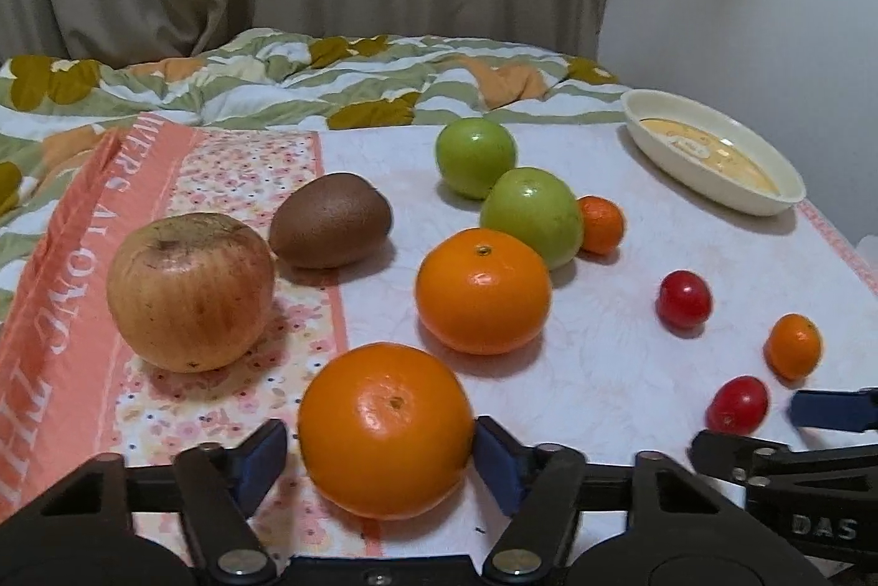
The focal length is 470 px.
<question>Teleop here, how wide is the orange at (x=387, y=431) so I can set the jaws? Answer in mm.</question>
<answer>54 millimeters</answer>
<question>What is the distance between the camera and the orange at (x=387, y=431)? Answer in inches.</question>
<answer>5.0 inches</answer>
